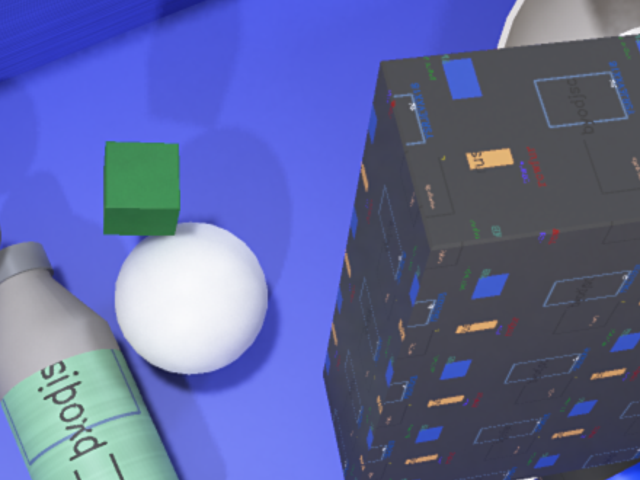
Prompt: Determine the additional camera distance of the block at (141,188) over pixel (365,332). Use centimetres. Return JSON.
Response: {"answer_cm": 12.4}

Prompt: In this picture, how far from the camera is pixel (143,60)? Use centimetres. Return JSON.
Response: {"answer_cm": 63.8}

Prompt: I'm checking: pixel (246,10) further than 27 centimetres from the camera? Return JSON.
Response: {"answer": true}

